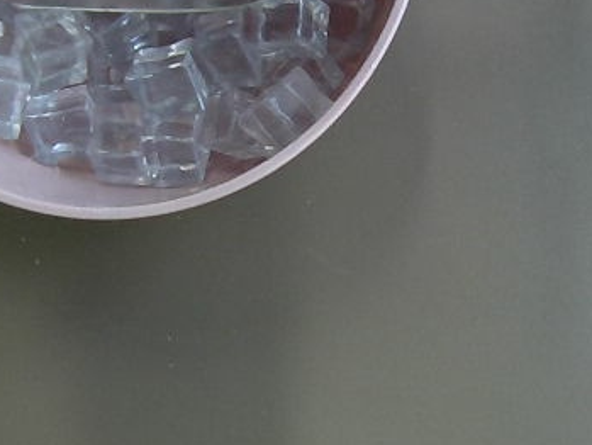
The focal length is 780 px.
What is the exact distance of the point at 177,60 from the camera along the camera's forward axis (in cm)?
29.2

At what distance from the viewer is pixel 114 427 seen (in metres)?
0.346

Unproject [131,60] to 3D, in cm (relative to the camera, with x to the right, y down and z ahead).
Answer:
(-6.0, -5.9, 29.6)

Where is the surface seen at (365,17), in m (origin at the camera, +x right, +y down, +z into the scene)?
(0.026, -0.075, 0.294)

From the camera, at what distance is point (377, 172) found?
1.114 feet

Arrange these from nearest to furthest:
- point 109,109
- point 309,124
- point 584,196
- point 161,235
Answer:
1. point 309,124
2. point 109,109
3. point 584,196
4. point 161,235

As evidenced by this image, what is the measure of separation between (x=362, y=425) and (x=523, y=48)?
176 millimetres

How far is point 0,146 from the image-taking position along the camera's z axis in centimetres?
29.5

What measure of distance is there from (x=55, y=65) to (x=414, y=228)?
0.155 metres

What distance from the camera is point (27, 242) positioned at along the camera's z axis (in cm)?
35.6

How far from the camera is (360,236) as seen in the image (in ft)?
1.110

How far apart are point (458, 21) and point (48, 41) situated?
0.166 metres

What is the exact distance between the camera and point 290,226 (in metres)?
0.342

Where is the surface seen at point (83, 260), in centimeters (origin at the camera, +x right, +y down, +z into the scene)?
(-9.3, 1.7, 35.3)

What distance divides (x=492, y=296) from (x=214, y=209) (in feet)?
0.414

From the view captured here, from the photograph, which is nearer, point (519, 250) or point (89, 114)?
point (89, 114)

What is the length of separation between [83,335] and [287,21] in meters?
0.165

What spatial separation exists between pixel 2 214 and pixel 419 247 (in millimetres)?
184

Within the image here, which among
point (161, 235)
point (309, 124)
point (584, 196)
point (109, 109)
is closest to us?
point (309, 124)

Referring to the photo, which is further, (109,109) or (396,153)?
(396,153)

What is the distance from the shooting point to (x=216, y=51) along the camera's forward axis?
28.7cm

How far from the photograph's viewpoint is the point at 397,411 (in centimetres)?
33.1

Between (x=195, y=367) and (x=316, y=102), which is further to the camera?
(x=195, y=367)
